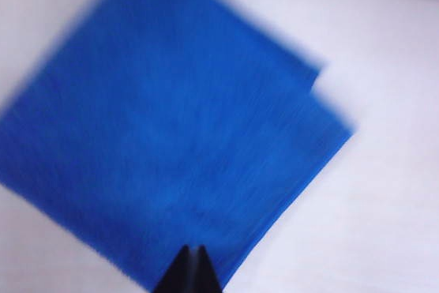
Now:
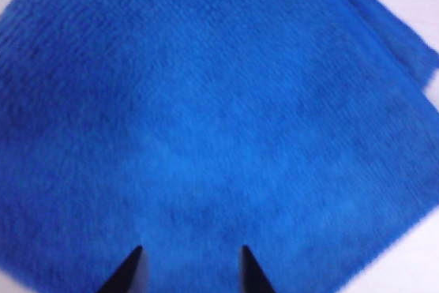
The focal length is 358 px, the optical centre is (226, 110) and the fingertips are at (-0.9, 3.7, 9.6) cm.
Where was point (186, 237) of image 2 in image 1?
[168, 182]
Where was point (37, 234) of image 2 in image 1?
[66, 185]
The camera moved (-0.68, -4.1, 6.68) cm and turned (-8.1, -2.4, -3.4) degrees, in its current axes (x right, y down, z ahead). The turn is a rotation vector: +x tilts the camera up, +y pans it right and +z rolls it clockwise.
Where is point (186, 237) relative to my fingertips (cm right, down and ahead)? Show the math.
Same point in image 1: (168, 182)
Lens distortion: small
Without the rotation = (168, 182) rotated by (8.1, 2.4, 3.4) degrees = (182, 127)
Shift in y = 127 - 237 = -110 px
Pixels from centre = 127 - 110 = 17 px
Depth = (focal length · move down - pixels from centre · move ahead) / shift = (358 · (-4.1) - 17 · 6.68) / (-110) = (-1467.8 - 113.56) / (-110) = -1581.36 / (-110) = 14.4 cm
Right of the camera = (x - centre x) · depth / focal length = (186 - 226) · 14.4 / 358 = -1.6 cm
Down from the camera = (y - centre y) · depth / focal length = (237 - 110) · 14.4 / 358 = 5.1 cm
Offset = (right, down, depth) - fingertips = (-1.6, 5.1, 14.4) - (-0.9, 3.7, 9.6) = (-0.7, 1.4, 4.8) cm
Between the fingers? no
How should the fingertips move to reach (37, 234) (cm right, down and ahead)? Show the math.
Same point in image 1: (66, 185)
Lens distortion: small
Without the rotation = (66, 185) rotated by (8.1, 2.4, 3.4) degrees = (84, 124)
Shift in y = 124 - 234 = -110 px
Pixels from centre = 124 - 110 = 14 px
Depth = (focal length · move down - pixels from centre · move ahead) / shift = (358 · (-4.1) - 14 · 6.68) / (-110) = (-1467.8 - 93.52) / (-110) = -1561.32 / (-110) = 14.2 cm
Right of the camera = (x - centre x) · depth / focal length = (37 - 226) · 14.2 / 358 = -7.5 cm
Down from the camera = (y - centre y) · depth / focal length = (234 - 110) · 14.2 / 358 = 4.9 cm
Offset = (right, down, depth) - fingertips = (-7.5, 4.9, 14.2) - (-0.9, 3.7, 9.6) = (-6.6, 1.2, 4.6) cm
Between the fingers? no
